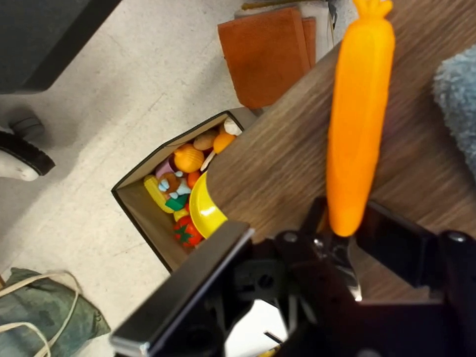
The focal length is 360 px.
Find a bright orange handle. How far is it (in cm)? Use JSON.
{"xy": [361, 114], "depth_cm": 13.7}
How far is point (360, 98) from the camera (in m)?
0.14
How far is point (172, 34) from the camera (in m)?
0.86
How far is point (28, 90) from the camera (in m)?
0.15
